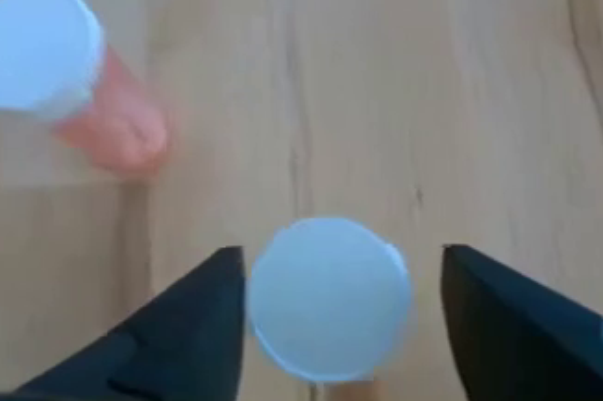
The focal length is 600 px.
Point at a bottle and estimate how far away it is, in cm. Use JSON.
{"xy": [39, 67], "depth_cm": 10.8}
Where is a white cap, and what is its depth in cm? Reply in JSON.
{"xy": [328, 283], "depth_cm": 9.9}
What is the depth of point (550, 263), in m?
0.150
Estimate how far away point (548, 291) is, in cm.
8.5
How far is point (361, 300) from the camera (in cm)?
9.8
